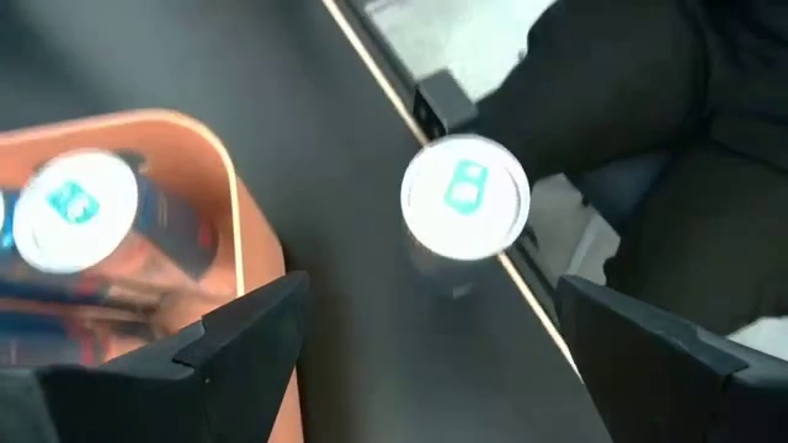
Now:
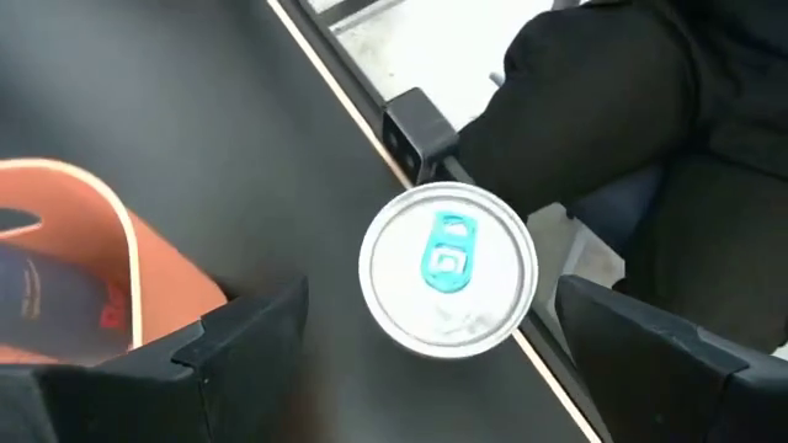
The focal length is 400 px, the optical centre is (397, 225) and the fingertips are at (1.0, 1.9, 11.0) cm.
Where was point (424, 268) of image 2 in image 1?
[447, 196]
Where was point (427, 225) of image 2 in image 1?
[452, 167]
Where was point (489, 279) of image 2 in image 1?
[495, 205]
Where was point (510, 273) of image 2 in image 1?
[510, 202]
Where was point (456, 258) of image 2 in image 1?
[471, 190]
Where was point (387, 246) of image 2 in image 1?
[421, 181]
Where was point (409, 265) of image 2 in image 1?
[437, 193]
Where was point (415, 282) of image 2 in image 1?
[441, 205]
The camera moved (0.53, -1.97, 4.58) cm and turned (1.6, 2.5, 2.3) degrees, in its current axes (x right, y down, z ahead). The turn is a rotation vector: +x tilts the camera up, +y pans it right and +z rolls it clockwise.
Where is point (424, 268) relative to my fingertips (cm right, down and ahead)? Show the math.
Same point in image 1: (447, 196)
Lens distortion: small
Without the rotation = (447, 196) rotated by (-1.6, -2.5, -2.3) degrees = (428, 206)
Shift in y = 206 - 268 = -62 px
Pixels from centre = 206 - 225 = -19 px
Depth = (focal length * move down - pixels from centre * move ahead) / shift = (400 * (-1.97) - (-19) * 4.58) / (-62) = (-788 - (-87.02)) / (-62) = -700.98 / (-62) = 11.3 cm
Right of the camera = (x - centre x) * depth / focal length = (424 - 397) * 11.3 / 400 = 0.8 cm
Down from the camera = (y - centre y) * depth / focal length = (268 - 225) * 11.3 / 400 = 1.2 cm
Offset = (right, down, depth) - fingertips = (0.8, 1.2, 11.3) - (1.0, 1.9, 11.0) = (-0.2, -0.7, 0.3) cm
Is that point where the fingertips would close? maybe
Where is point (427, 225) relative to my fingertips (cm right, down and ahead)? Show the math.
Same point in image 1: (452, 167)
Lens distortion: small
Without the rotation = (452, 167) rotated by (-1.6, -2.5, -2.3) degrees = (432, 177)
Shift in y = 177 - 225 = -48 px
Pixels from centre = 177 - 225 = -48 px
Depth = (focal length * move down - pixels from centre * move ahead) / shift = (400 * (-1.97) - (-48) * 4.58) / (-48) = (-788 - (-219.84)) / (-48) = -568.16 / (-48) = 11.8 cm
Right of the camera = (x - centre x) * depth / focal length = (427 - 397) * 11.8 / 400 = 0.9 cm
Down from the camera = (y - centre y) * depth / focal length = (225 - 225) * 11.8 / 400 = 0.0 cm
Offset = (right, down, depth) - fingertips = (0.9, 0.0, 11.8) - (1.0, 1.9, 11.0) = (-0.1, -1.9, 0.8) cm
Is that point where the fingertips would close? maybe
